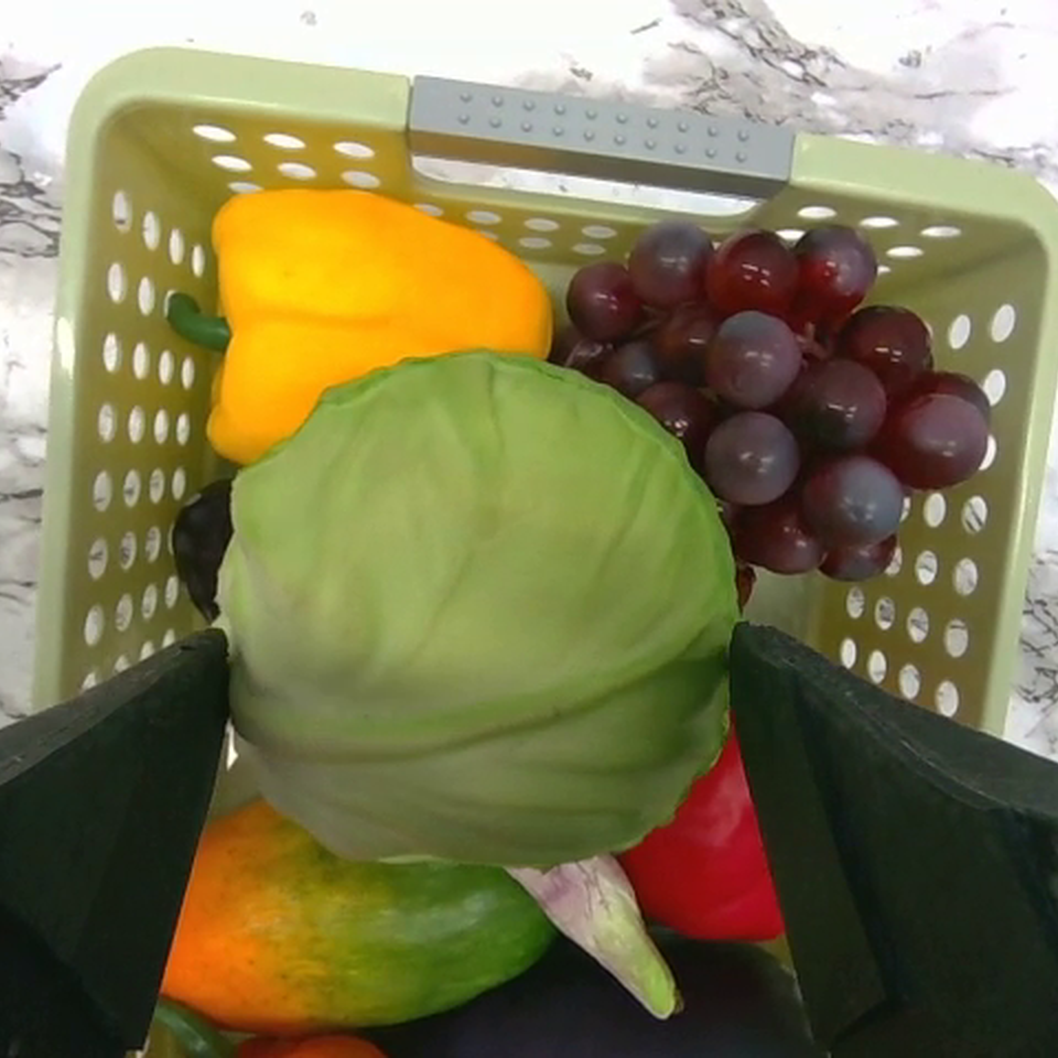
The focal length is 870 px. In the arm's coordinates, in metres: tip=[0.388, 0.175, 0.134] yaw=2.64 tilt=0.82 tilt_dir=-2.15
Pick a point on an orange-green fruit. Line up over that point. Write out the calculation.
Orange-green fruit: at (298, 937)
Spot straight below the gripper: (484, 648)
Error right in the image ≈ -0.046 m
Error up in the image ≈ -0.081 m
Image right, in the arm's axes = (cos(yaw), sin(yaw)) = (cos(2.64), sin(2.64)) = (-0.877, 0.481)
Image up, in the arm's axes = (-sin(yaw), cos(yaw)) = (-0.481, -0.877)
Move = error right × image right + error up × image up = -0.046 × (-0.877, 0.481) + (-0.081) × (-0.481, -0.877) = (0.079, 0.049) m
Goal = tip + move = (0.388, 0.175) + (0.079, 0.049) = (0.467, 0.224) m
Distance to move = √(0.079² + 0.049²) = 0.093 m
Lined up before moving (within 0.02 m)? 0.093 ≥ 0.02, so no
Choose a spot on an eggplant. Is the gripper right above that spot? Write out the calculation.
Eggplant: at (563, 1012)
Spot straight below the gripper: (484, 648)
Error right in the image ≈ 0.020 m
Error up in the image ≈ -0.111 m
Image right, in the arm's axes = (cos(yaw), sin(yaw)) = (cos(2.64), sin(2.64)) = (-0.877, 0.481)
Image up, in the arm's axes = (-sin(yaw), cos(yaw)) = (-0.481, -0.877)
Move = error right × image right + error up × image up = 0.020 × (-0.877, 0.481) + (-0.111) × (-0.481, -0.877) = (0.036, 0.107) m
Goal = tip + move = (0.388, 0.175) + (0.036, 0.107) = (0.424, 0.282) m
Distance to move = √(0.036² + 0.107²) = 0.113 m
Lined up (within 0.02 m)? 0.113 ≥ 0.02, so no
